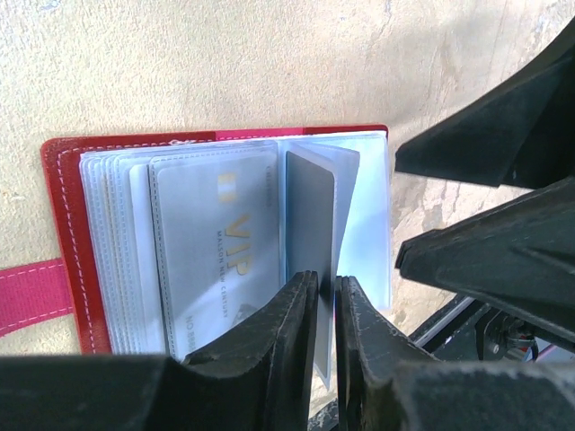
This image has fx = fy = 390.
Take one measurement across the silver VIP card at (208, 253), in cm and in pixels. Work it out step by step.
Real span ≈ 5.1 cm
Edge pixels: (158, 259), (278, 247)
Span in the image = √((278 - 158)² + (259 - 247)²) = 121 px
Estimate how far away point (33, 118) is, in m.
0.120
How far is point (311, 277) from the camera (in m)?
0.136
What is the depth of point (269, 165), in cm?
16.4
